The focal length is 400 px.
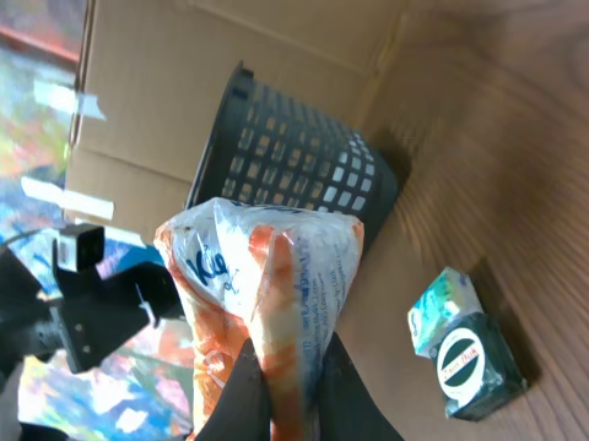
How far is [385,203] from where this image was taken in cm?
58.5

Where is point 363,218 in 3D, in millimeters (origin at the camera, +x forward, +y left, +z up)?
(585, -100, 3)

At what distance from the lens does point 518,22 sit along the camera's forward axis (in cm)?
43.4

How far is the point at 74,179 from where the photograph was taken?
97.3 cm

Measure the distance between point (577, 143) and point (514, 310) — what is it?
139 mm

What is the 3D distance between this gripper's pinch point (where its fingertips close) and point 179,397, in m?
1.471

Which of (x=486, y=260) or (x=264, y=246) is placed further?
(x=486, y=260)

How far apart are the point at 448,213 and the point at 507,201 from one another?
0.281 feet

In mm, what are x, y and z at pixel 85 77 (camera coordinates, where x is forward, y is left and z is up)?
(856, 463, 316)

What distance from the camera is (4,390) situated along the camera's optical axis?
44.6cm

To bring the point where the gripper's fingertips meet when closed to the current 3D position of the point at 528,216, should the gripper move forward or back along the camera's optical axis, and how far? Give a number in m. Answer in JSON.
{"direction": "forward", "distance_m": 0.244}

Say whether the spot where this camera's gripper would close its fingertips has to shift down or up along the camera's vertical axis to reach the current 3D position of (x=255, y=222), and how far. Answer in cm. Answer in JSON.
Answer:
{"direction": "up", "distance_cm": 3.4}

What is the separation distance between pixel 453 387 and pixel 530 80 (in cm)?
29.5

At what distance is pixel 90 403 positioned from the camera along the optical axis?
1.384 meters

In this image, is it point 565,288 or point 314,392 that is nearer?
point 314,392

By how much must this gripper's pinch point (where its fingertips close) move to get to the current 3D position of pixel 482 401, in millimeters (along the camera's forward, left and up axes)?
(203, -143, -99)

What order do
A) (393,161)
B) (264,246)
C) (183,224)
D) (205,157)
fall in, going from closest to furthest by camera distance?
(264,246), (183,224), (205,157), (393,161)

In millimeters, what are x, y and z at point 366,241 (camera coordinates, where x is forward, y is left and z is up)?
(615, -109, -33)

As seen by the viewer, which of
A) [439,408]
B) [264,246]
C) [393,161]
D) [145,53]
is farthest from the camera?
[145,53]

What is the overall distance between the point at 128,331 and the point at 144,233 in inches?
28.31

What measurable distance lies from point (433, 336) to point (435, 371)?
0.174 feet

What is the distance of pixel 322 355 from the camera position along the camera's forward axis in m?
0.079

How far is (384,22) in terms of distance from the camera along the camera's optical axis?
0.818 m

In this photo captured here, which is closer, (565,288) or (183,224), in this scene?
(183,224)

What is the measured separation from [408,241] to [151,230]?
748 millimetres

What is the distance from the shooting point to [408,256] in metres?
0.506

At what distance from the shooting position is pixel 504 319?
1.073 ft
